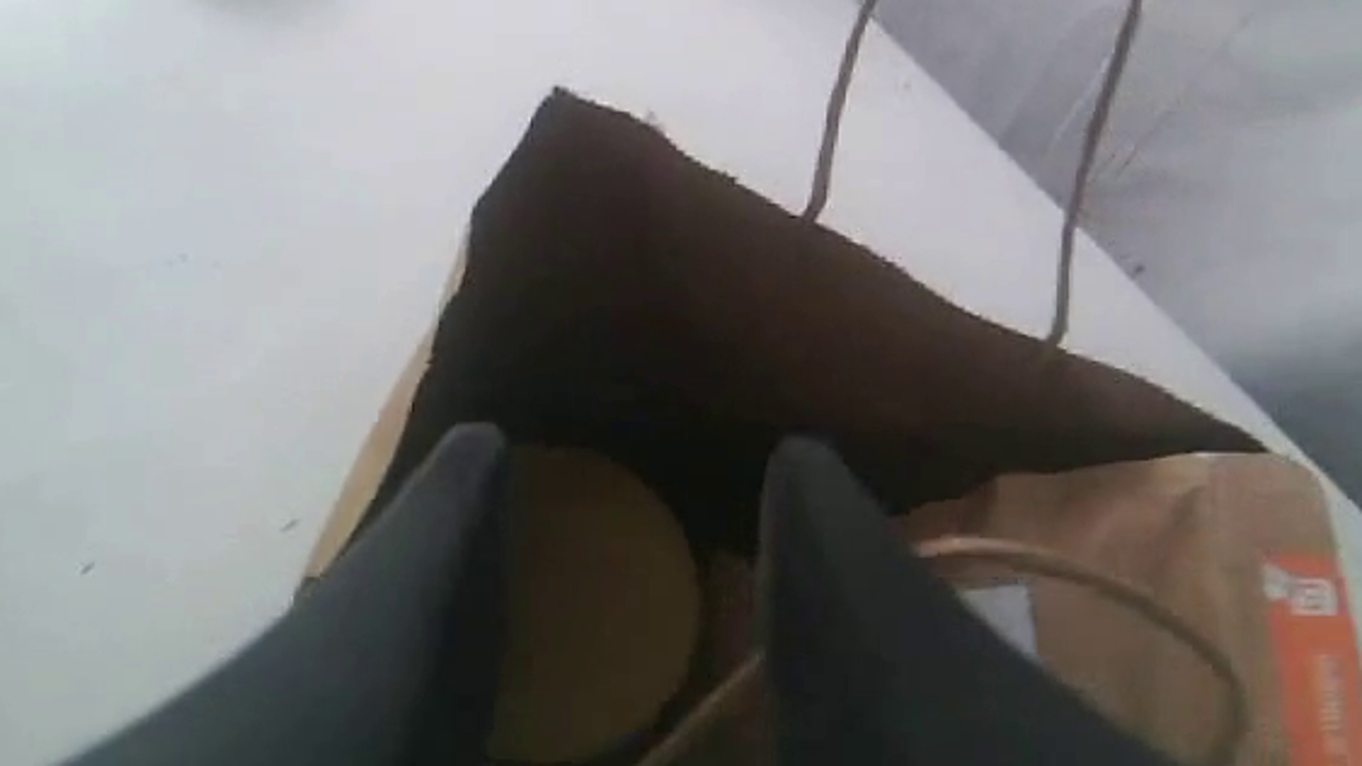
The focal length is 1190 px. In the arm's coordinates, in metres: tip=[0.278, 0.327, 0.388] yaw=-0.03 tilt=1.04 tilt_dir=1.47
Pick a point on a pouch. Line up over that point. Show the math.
Pouch: pixel (1183, 570)
Spot straight below the gripper: below the image
Offset right in the image ≈ 0.147 m
Offset up in the image ≈ 0.060 m
Image right, in the arm's axes = (cos(yaw), sin(yaw)) = (cos(-0.03), sin(-0.03)) = (1.000, -0.030)
Image up, in the arm's axes = (-sin(yaw), cos(yaw)) = (0.030, 1.000)
Move = offset right × image right + offset up × image up = 0.147 × (1.000, -0.030) + 0.060 × (0.030, 1.000) = (0.149, 0.056) m
New position = tip + move = (0.278, 0.327) + (0.149, 0.056) = (0.427, 0.383) m
Distance to move = √(0.149² + 0.056²) = 0.159 m
Already lined up (within 0.02 m)? 0.159 ≥ 0.02, so no
